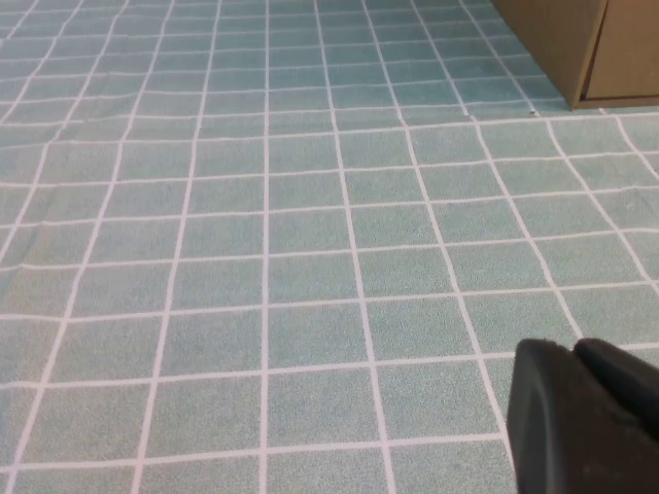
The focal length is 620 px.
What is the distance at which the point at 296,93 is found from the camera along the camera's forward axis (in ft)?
1.54

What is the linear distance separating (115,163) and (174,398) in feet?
0.64

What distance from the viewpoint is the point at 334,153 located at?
40.4cm

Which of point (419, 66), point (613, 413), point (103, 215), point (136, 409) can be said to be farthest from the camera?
point (419, 66)

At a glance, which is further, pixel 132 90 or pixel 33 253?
pixel 132 90

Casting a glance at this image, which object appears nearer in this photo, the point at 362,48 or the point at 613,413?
the point at 613,413

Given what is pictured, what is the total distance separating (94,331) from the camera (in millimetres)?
292

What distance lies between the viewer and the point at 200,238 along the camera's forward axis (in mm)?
343

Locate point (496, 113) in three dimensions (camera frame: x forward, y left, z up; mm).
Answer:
(438, -121, 99)

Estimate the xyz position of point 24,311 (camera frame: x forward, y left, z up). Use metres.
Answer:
(0.303, 0.144, -0.027)

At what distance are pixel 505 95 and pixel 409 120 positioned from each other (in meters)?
0.08

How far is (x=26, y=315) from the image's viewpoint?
0.987ft

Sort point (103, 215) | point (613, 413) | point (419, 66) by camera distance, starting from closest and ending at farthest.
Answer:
1. point (613, 413)
2. point (103, 215)
3. point (419, 66)

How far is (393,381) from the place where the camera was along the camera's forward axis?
10.52 inches

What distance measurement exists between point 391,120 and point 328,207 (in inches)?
4.26

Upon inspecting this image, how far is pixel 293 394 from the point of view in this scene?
10.36 inches

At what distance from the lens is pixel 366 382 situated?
267 millimetres

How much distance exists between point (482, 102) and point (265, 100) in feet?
0.52

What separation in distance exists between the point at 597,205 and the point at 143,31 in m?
0.42

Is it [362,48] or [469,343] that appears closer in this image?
[469,343]

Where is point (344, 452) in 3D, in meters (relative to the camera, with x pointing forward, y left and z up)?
(0.242, -0.008, -0.076)

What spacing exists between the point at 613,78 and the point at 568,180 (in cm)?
10.0

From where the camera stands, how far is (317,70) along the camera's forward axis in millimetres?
497
